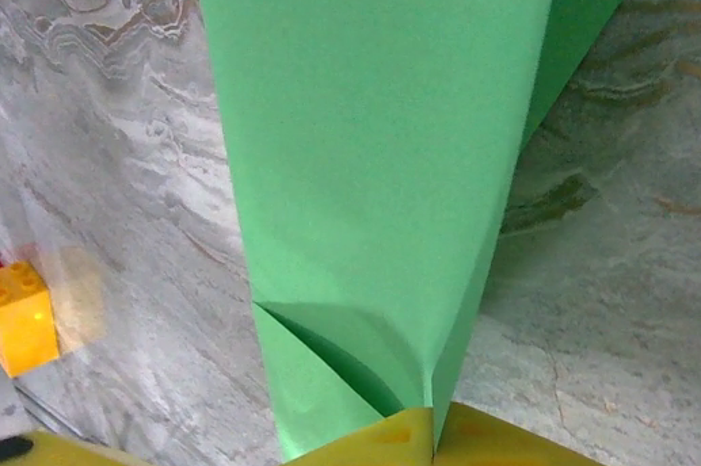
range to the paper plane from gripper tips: 0.061 m
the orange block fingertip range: 0.368 m
